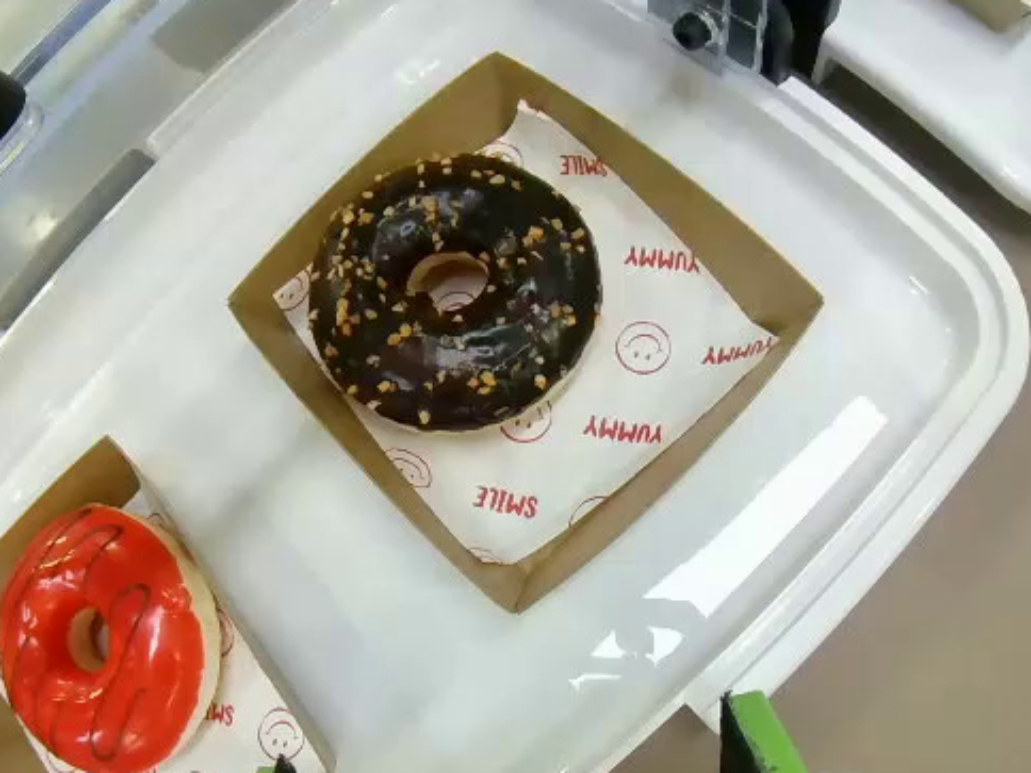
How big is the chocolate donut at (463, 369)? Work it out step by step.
Real size ≈ 8.8 cm
Edges: (312, 291), (599, 291)
Size in the image = 599 − 312 = 287 px
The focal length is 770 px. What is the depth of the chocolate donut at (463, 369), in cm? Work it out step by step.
Depth = focal length × real size ÷ size in the image = 770 × 8.8 ÷ 287 = 23.6 cm
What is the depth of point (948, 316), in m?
0.21
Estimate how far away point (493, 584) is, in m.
0.23
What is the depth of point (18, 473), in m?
0.29
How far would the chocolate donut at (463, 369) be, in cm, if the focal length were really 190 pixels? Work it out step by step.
Depth = focal length × real size ÷ size in the image = 190 × 8.8 ÷ 287 = 5.8 cm
